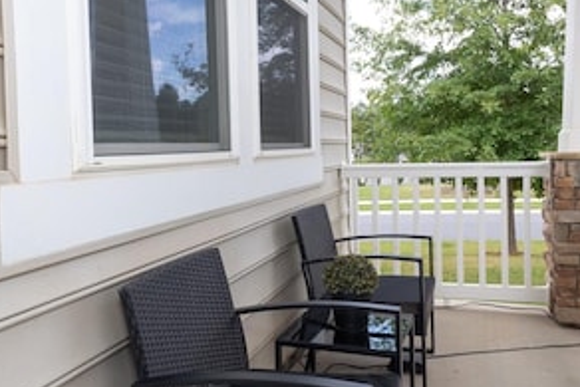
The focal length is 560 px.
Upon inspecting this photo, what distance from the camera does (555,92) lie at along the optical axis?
6.25 meters

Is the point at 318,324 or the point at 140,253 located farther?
the point at 318,324

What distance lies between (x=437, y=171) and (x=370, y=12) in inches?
160

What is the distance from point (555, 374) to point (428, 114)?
4.39 metres

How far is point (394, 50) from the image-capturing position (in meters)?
7.01

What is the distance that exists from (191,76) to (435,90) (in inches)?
203

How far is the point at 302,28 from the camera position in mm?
3290

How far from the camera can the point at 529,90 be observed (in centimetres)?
642

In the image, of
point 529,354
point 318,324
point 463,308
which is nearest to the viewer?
point 318,324

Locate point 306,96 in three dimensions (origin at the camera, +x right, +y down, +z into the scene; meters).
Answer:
(0.11, -0.58, 3.33)

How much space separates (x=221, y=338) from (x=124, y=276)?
1.36 ft

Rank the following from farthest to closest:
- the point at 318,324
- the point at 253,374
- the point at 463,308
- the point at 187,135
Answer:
the point at 463,308, the point at 318,324, the point at 187,135, the point at 253,374

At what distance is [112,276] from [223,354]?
19.2 inches

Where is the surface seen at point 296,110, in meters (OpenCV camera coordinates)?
(0.04, -0.48, 3.19)

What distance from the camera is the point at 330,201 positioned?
13.6ft

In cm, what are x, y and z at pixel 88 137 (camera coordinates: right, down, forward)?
(-49, -14, 139)

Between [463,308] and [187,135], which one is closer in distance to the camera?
[187,135]

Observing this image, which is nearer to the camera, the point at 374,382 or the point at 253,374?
the point at 253,374

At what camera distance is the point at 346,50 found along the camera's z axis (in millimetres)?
4469

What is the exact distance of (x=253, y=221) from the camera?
2.54 m

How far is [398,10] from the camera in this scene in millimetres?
7115

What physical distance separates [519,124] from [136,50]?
5705 mm

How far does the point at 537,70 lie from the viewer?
630 cm
